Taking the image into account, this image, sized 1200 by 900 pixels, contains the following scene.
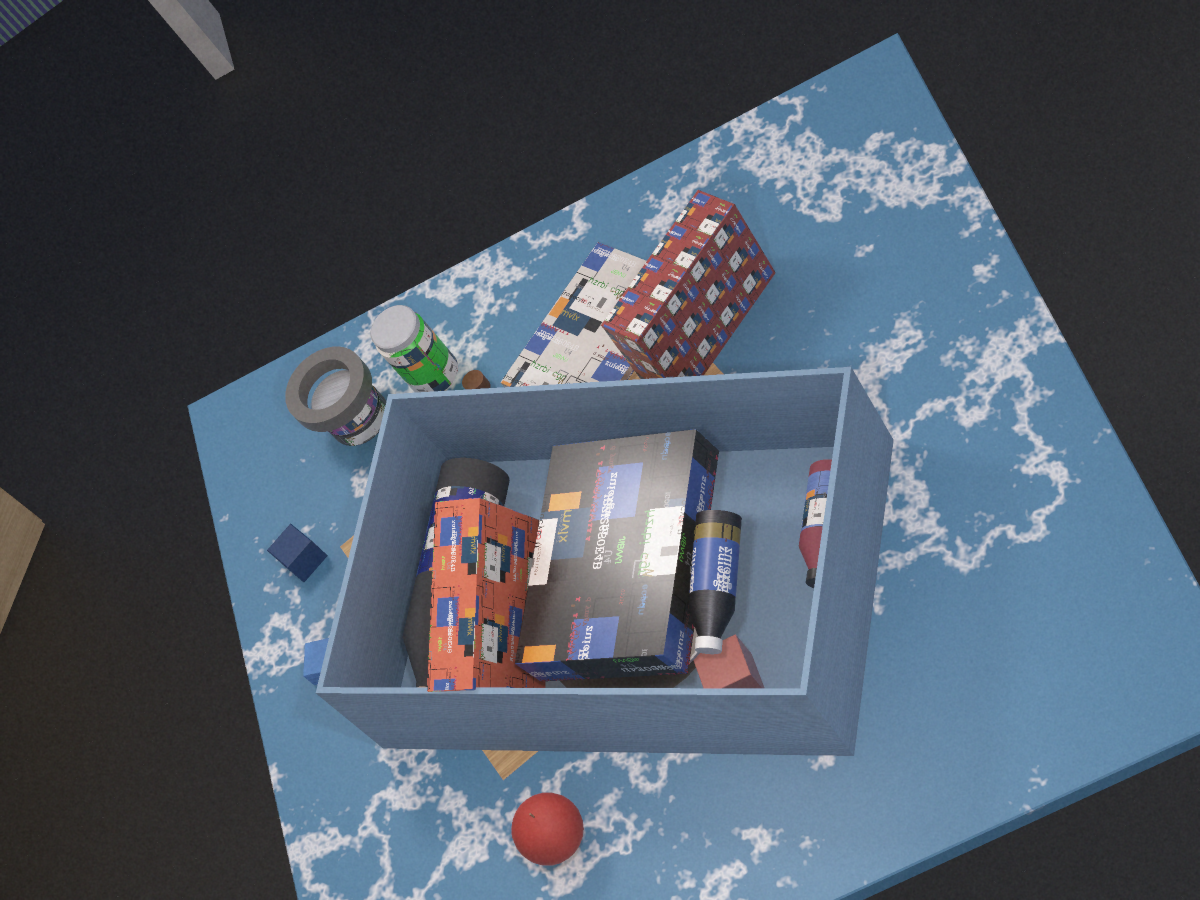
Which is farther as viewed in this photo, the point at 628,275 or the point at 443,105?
the point at 443,105

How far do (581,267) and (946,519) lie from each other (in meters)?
0.655

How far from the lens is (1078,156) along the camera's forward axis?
3.919 metres

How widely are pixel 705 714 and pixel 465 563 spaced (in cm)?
32.8

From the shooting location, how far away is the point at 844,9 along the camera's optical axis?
4.296 meters

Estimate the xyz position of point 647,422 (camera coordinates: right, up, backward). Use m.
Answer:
(0.057, 0.033, -2.737)

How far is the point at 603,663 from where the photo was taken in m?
2.536

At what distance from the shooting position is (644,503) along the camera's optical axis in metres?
2.589

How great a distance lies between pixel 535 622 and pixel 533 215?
1872mm

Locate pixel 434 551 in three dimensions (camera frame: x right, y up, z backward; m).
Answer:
(-0.190, -0.116, -2.598)

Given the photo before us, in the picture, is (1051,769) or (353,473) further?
(353,473)

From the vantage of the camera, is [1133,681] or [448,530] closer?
[1133,681]

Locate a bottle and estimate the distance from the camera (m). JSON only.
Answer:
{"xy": [714, 576], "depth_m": 2.511}

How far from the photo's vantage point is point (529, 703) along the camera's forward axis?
8.309 ft

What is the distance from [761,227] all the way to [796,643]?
1.979 feet

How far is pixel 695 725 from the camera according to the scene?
8.219 ft

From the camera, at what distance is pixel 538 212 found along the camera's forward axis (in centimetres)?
434.8

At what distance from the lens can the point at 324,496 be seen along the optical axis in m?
2.989
